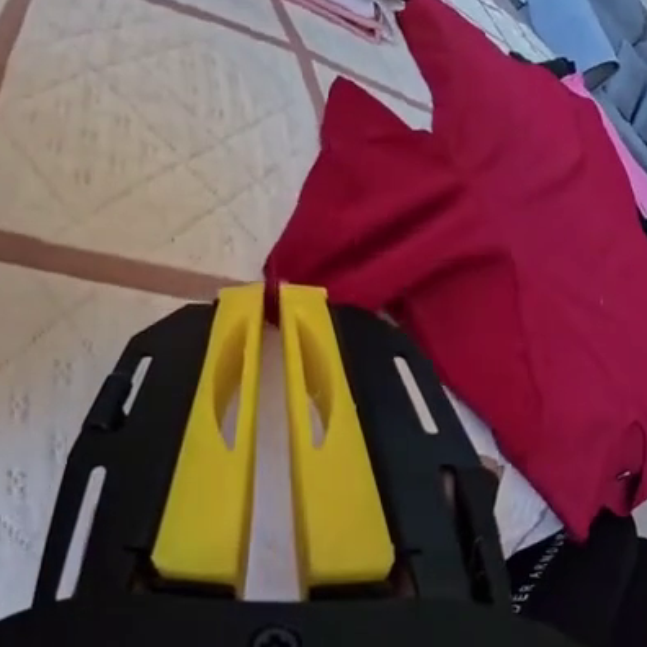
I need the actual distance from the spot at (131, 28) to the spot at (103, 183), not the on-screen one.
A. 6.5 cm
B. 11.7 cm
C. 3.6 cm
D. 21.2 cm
B
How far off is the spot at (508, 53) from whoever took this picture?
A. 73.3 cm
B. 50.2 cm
A
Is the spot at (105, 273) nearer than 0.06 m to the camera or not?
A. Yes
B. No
B
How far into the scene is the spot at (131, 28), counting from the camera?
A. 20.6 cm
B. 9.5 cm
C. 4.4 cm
A
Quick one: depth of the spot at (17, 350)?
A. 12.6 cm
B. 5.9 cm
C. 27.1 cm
A
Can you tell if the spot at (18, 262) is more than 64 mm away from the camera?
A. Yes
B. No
A
